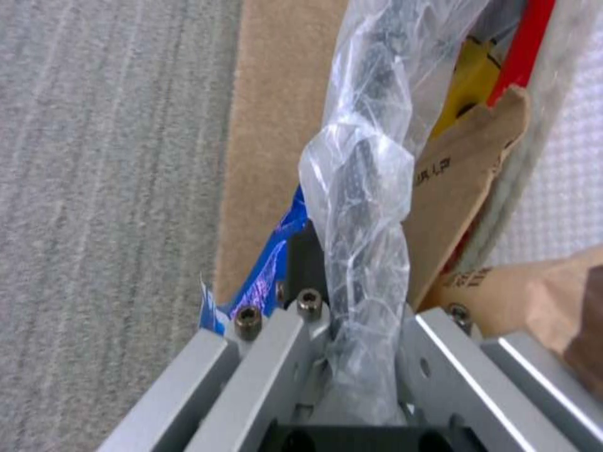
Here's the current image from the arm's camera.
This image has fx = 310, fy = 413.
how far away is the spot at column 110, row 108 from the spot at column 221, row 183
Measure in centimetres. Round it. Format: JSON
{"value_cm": 19}
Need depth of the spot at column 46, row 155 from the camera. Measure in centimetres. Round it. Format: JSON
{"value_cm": 42}
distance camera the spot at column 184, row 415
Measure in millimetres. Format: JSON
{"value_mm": 68}
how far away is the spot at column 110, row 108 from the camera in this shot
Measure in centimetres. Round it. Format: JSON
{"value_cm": 45}
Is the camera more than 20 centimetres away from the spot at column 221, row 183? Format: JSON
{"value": true}
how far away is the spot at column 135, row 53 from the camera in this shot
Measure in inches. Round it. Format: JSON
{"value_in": 19}
